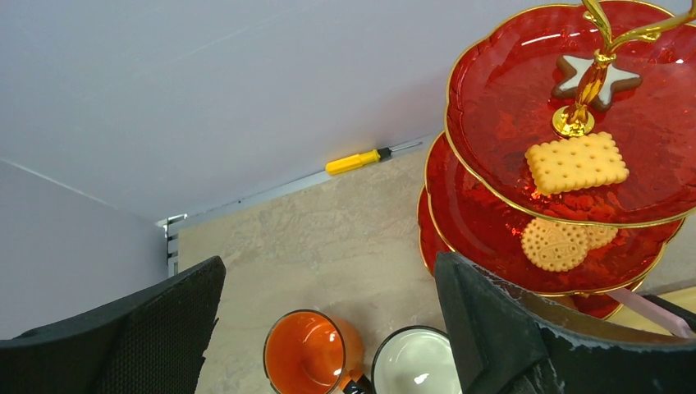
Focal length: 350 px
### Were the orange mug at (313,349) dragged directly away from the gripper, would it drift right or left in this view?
Left

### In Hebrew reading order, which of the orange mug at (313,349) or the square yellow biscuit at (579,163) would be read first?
The square yellow biscuit

